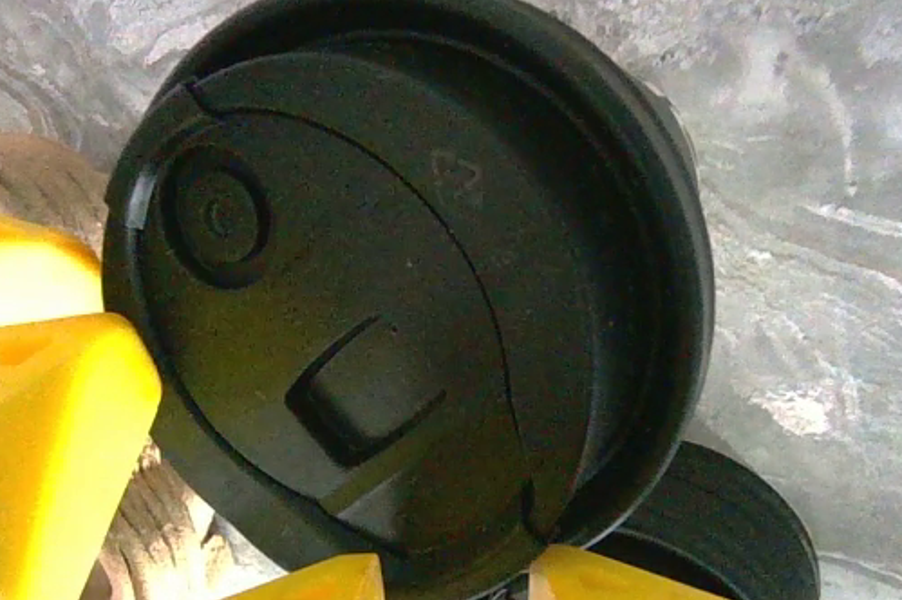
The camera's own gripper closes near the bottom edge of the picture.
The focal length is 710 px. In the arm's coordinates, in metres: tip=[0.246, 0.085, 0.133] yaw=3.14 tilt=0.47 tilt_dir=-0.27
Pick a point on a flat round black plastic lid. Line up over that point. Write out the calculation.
Flat round black plastic lid: at (413, 281)
Where the gripper would land: (456, 582)
Offset right in the image ≈ -0.004 m
Offset up in the image ≈ 0.042 m
Image right, in the arm's axes = (cos(yaw), sin(yaw)) = (cos(3.14), sin(3.14)) = (-1.000, 0.002)
Image up, in the arm's axes = (-sin(yaw), cos(yaw)) = (-0.002, -1.000)
Move = offset right × image right + offset up × image up = -0.004 × (-1.000, 0.002) + 0.042 × (-0.002, -1.000) = (0.004, -0.042) m
New position = tip + move = (0.246, 0.085) + (0.004, -0.042) = (0.250, 0.043) m
Length of the move = √(0.004² + (-0.042)²) = 0.042 m
Already lined up (within 0.02 m)? 0.042 ≥ 0.02, so no
